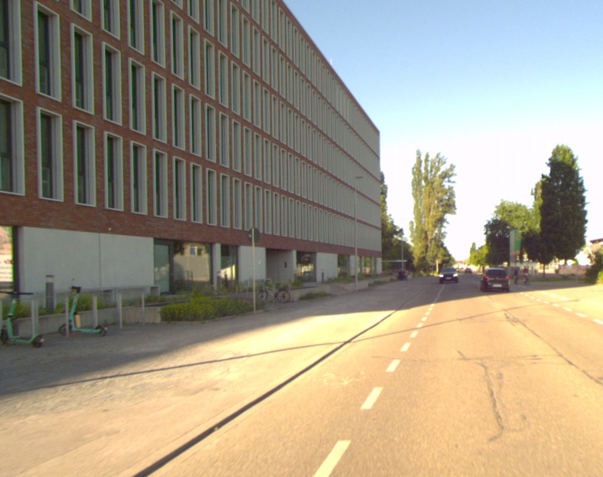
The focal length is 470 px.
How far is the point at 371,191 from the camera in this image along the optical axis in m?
61.8

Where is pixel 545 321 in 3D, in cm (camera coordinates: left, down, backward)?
(-844, 282, -1460)

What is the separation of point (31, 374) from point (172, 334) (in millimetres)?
4763

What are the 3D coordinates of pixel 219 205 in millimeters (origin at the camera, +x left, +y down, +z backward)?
(3967, -1695, -28049)

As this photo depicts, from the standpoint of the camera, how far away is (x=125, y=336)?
557 inches

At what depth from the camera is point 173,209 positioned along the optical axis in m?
24.3

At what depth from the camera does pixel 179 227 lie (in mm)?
24655

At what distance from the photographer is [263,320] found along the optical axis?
677 inches

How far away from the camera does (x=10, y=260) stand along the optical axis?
17.5 metres

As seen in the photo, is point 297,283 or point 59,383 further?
point 297,283

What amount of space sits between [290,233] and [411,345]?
26831 millimetres

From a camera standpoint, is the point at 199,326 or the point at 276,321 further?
the point at 276,321

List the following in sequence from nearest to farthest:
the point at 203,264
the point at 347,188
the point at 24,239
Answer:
the point at 24,239
the point at 203,264
the point at 347,188

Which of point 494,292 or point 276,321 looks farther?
point 494,292

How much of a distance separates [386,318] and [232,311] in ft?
17.6

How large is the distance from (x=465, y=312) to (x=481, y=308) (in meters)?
2.06

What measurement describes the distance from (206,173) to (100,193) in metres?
7.07

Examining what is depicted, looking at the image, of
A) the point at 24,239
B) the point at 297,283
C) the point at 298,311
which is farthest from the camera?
the point at 297,283

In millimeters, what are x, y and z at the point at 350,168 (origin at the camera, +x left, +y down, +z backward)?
(-5866, -7685, -52738)

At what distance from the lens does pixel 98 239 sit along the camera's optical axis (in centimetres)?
2021

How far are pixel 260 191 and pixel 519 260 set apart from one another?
51583 mm

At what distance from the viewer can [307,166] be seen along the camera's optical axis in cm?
4032

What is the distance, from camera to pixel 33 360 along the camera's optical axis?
10.9 metres
